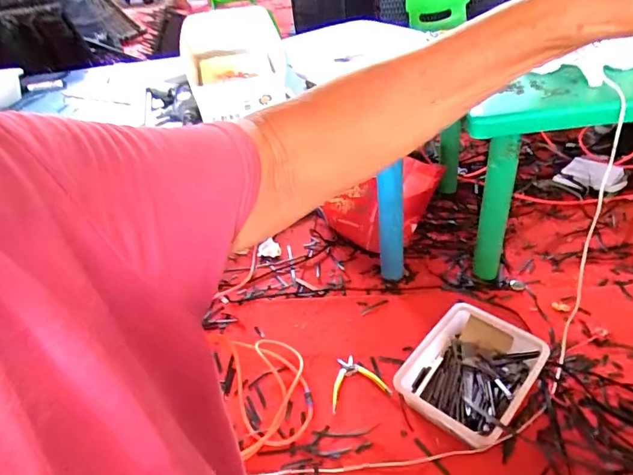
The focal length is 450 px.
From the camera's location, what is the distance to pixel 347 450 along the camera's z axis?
0.880 meters

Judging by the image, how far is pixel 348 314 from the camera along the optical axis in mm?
1151

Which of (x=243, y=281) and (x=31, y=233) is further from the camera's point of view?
(x=243, y=281)

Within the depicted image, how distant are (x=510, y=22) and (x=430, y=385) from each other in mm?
818

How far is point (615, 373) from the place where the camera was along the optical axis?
93.3 cm

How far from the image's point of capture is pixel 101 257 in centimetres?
21.0

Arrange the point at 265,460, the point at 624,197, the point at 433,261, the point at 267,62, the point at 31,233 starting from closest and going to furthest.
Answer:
the point at 31,233 < the point at 265,460 < the point at 267,62 < the point at 433,261 < the point at 624,197

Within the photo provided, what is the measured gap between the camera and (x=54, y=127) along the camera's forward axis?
0.212 m

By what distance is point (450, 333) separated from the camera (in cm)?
101.3

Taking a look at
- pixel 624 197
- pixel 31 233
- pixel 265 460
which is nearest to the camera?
pixel 31 233

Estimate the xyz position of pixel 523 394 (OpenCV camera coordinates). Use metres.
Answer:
(0.394, 0.299, 0.867)

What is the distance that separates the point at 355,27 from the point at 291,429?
976 mm

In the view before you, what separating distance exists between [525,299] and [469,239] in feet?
0.790

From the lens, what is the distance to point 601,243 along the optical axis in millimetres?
1253

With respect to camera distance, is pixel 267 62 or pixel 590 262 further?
pixel 590 262

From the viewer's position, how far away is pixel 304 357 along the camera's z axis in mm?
1049

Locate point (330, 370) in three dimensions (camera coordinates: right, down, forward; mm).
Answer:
(31, 299, 1022)

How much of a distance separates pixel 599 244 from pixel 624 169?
0.376 m

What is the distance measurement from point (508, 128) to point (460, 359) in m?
0.485

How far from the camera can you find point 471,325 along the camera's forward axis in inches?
40.08

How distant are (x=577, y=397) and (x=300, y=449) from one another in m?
0.556

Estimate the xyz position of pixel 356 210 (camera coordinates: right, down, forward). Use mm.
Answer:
(111, -75, 1269)

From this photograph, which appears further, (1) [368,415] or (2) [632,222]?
(2) [632,222]
